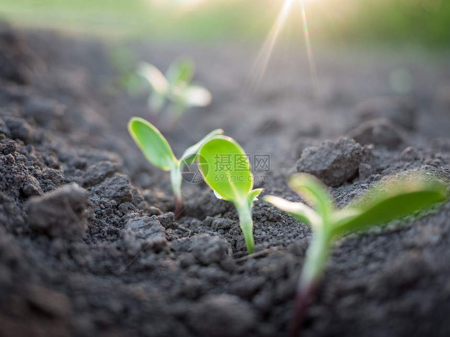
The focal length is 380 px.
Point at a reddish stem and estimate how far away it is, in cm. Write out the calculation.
Pixel: (301, 305)
Edges: (292, 336), (307, 281)
Apparent span = √((307 − 292)² + (336 − 281)²) = 57 px
Physical span ≈ 1.5 cm
Depth = focal length × physical span ÷ apparent span = 380 × 1.5 ÷ 57 = 10.0 cm
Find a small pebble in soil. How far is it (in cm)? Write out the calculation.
Pixel: (333, 160)
Edges: (296, 166), (369, 155)
Apparent span = √((369 − 296)² + (166 − 155)²) = 74 px
Physical span ≈ 2.9 cm
Depth = focal length × physical span ÷ apparent span = 380 × 2.9 ÷ 74 = 14.9 cm
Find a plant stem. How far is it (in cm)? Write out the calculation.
Pixel: (176, 188)
Edges: (175, 163), (178, 218)
Apparent span = √((178 − 175)² + (218 − 163)²) = 55 px
Physical span ≈ 2.2 cm
Depth = focal length × physical span ÷ apparent span = 380 × 2.2 ÷ 55 = 15.2 cm
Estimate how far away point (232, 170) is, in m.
0.125
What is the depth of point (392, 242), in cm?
11.2
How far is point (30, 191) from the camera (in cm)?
12.9
